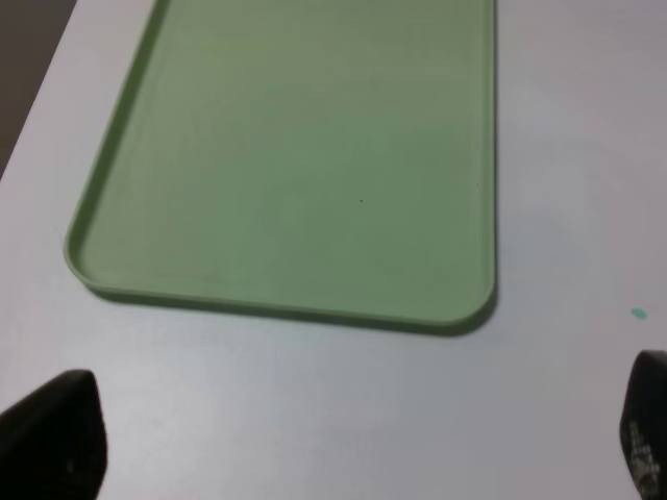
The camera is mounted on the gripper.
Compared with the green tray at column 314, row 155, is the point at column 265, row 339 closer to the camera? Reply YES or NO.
YES
